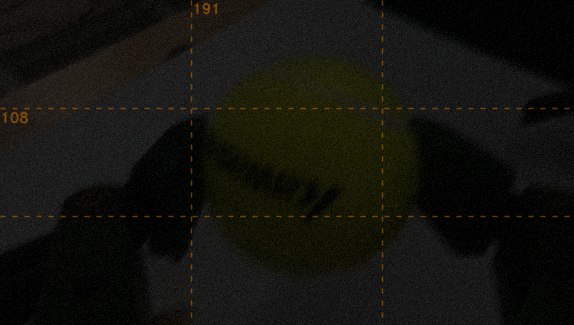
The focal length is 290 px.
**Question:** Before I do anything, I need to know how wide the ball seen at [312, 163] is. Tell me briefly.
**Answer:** I'd estimate 2.7 inches.

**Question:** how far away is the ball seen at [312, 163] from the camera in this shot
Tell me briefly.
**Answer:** The camera is 3.1 inches from the ball seen at [312, 163].

